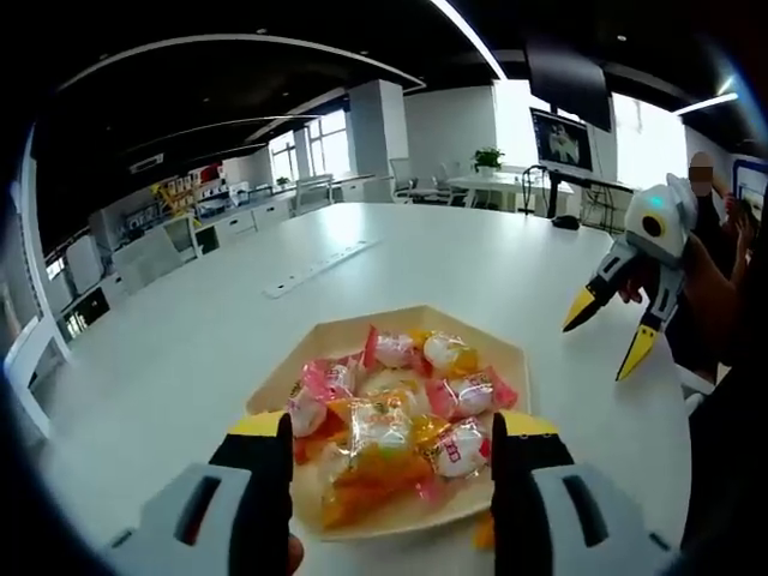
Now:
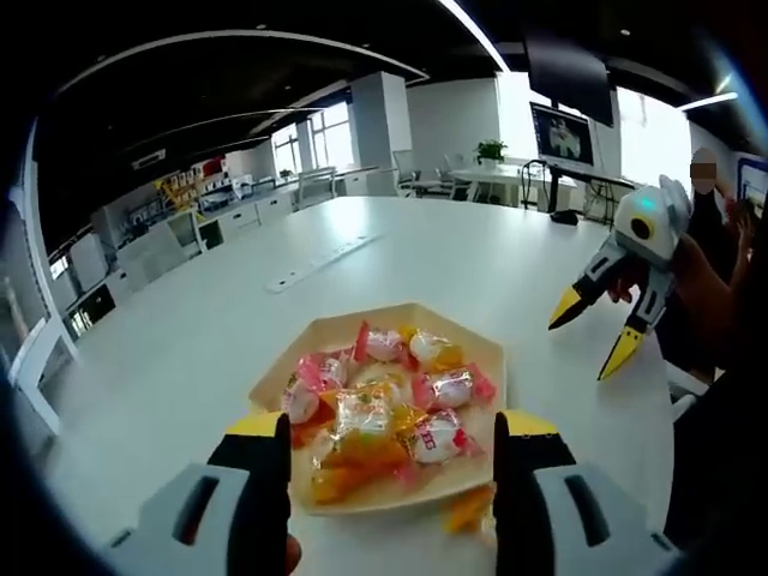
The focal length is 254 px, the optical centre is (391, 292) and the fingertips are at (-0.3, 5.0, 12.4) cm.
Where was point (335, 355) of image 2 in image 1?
[342, 362]
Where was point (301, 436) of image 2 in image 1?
[306, 450]
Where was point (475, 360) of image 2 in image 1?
[492, 364]
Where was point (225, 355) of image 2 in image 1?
[220, 362]
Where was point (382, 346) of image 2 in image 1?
[392, 351]
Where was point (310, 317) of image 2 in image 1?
[311, 322]
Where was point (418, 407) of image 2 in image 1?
[437, 415]
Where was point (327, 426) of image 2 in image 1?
[336, 439]
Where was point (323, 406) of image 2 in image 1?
[331, 416]
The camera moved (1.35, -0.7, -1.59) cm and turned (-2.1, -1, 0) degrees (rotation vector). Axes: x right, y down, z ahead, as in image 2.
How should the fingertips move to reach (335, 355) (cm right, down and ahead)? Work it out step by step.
Same point in image 1: (342, 362)
Lens distortion: small
Corrected for the turn = (342, 362) rotated by (2.1, 1, 0) degrees = (347, 352)
Disparity in x = 347 - 335 = 12 px
Pixels from centre = 347 - 391 = -44 px
Depth = (focal length * move right - pixels from centre * move ahead) / disparity = (254 * 1.35 - (-44) * (-1.59)) / 12 = (342.9 - 69.96) / 12 = 272.94 / 12 = 22.7 cm
Right of the camera: about -5.2 cm
Down from the camera: about 5.9 cm
Offset = (right, down, depth) - fingertips = (-5.2, 5.9, 22.7) - (-0.3, 5.0, 12.4) = (-4.9, 0.9, 10.3) cm
If I closed now, would that point be between the fingertips? no
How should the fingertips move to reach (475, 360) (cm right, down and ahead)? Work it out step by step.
Same point in image 1: (492, 364)
Lens distortion: too large to triangulate
Estimated depth: about 21.4 cm
Right of the camera: about 7.6 cm
Down from the camera: about 6.1 cm
Offset = (right, down, depth) - fingertips = (7.6, 6.1, 21.4) - (-0.3, 5.0, 12.4) = (7.9, 1.1, 9.0) cm
If I closed now, would that point be between the fingertips? no
